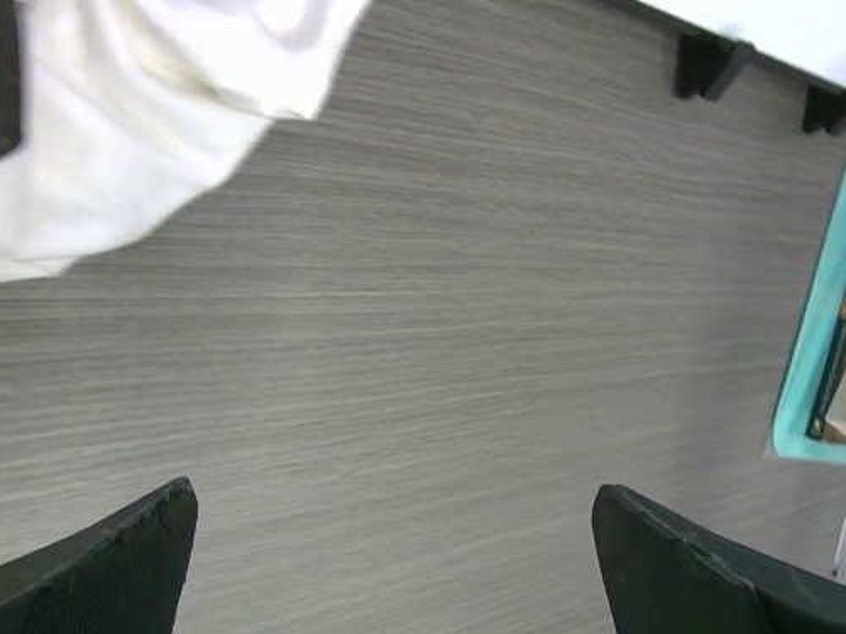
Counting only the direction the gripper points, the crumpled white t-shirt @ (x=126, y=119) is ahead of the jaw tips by 11.8cm.
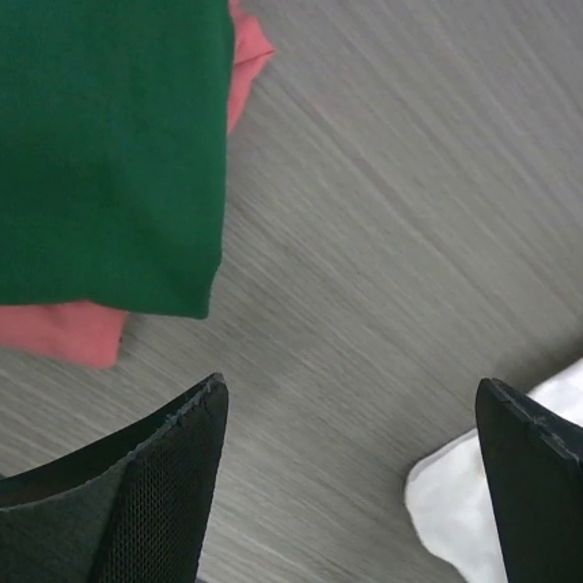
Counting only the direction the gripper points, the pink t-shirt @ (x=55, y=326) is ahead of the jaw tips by 5.3cm.
